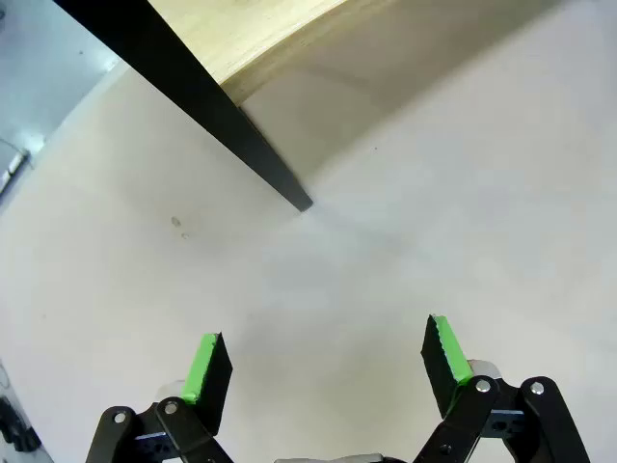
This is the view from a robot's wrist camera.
1. Does pixel column 523, row 417 or pixel column 376, row 331 sit farther from the camera? Answer in JSON.
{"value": "pixel column 376, row 331"}
2. Estimate depth: pixel column 559, row 276. (in inches) Answer in JSON.
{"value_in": 8}
3. Please give distance of pixel column 444, row 135 from pixel column 376, row 331. (in inches) Answer in JSON.
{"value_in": 6}
4. What distance separates pixel column 444, row 135 from the camera? (in inches) Answer in JSON.
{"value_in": 9}
5. Tell me the distance from the camera to pixel column 535, row 338. (in inches) Answer in JSON.
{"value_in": 8}
